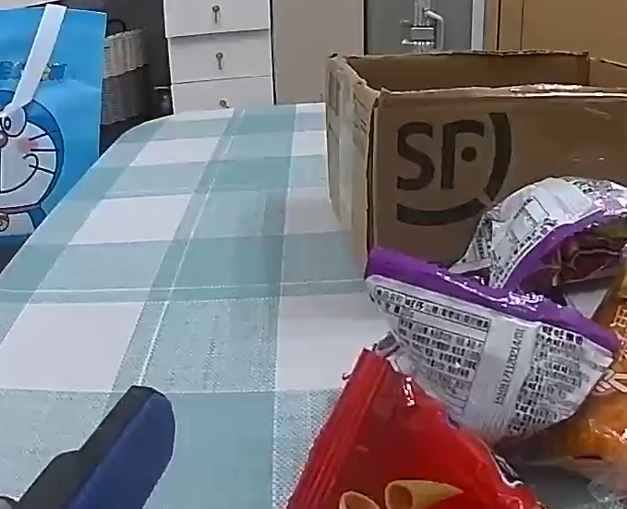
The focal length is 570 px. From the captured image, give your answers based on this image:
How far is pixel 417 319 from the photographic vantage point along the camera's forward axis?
19.7 centimetres

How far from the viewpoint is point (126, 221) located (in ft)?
1.582

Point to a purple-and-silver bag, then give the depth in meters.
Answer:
(500, 353), 0.193 meters

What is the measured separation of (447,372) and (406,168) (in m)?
0.127

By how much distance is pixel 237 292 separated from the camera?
1.227ft

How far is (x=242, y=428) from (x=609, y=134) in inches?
9.79

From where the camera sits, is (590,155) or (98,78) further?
(98,78)

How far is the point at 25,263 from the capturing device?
42.5cm

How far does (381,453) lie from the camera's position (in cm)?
15.5

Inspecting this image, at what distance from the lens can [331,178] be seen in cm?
46.5

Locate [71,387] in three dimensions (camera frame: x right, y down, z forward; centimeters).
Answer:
(-13.8, 7.4, 29.4)

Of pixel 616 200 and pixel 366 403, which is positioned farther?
pixel 616 200

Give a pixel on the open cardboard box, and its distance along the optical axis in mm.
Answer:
(547, 140), 281 mm

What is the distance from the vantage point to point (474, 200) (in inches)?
11.78

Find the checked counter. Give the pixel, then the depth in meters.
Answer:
(205, 242), 0.439 meters

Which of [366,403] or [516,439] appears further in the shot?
[516,439]

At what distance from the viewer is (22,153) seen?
2.154 feet

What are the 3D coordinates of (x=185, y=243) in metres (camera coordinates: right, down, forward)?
(-0.102, -0.008, 0.442)

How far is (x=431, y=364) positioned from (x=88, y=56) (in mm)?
669

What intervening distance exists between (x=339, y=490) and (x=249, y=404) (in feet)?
0.420
